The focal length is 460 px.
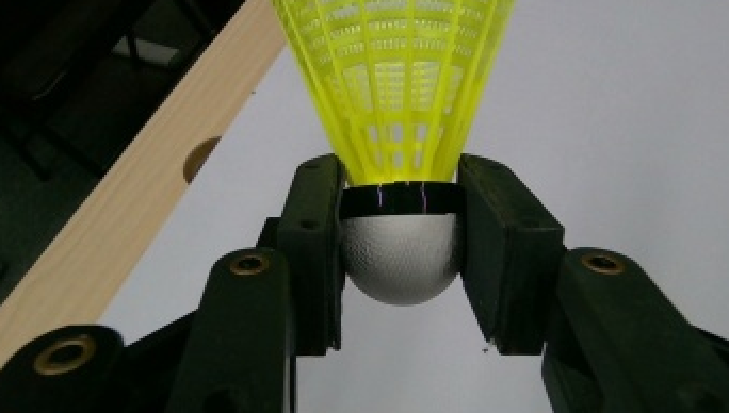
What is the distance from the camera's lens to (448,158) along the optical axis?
0.276ft

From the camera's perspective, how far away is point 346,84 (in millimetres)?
80

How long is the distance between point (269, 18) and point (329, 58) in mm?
390

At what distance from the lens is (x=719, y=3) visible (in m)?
0.314

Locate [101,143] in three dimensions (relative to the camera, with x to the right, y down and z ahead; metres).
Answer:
(-0.732, -0.176, 1.284)

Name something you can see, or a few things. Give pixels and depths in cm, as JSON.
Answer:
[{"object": "yellow plastic-skirted shuttlecock", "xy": [395, 67], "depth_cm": 7.8}]

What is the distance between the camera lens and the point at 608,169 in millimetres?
270

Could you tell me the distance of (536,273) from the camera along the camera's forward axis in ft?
0.232

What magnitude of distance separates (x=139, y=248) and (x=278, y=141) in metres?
0.126

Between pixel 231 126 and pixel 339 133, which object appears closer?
pixel 339 133

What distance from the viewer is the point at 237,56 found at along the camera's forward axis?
41.4 cm

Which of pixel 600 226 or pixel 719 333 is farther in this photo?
pixel 600 226

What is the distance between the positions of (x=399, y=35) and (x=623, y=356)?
0.057 meters

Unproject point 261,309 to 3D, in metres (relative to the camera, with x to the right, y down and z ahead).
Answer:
(-0.014, 0.014, 0.062)

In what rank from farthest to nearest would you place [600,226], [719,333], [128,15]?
1. [128,15]
2. [600,226]
3. [719,333]

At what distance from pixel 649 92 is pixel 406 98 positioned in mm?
279

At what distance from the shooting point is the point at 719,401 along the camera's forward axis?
4.6 cm

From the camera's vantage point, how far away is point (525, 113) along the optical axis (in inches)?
11.79
